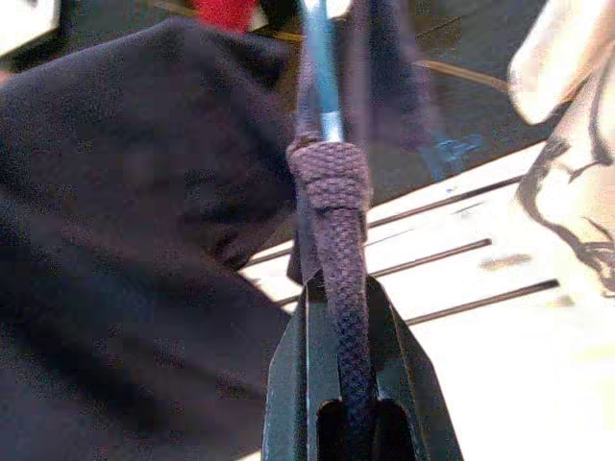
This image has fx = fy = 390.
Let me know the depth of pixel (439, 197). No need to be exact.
0.90 m.
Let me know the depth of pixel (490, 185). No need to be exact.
0.86 m.
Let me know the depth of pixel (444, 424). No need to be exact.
0.06 m.
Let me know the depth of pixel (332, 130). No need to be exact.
0.10 m.
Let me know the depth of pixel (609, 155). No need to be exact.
0.36 m.
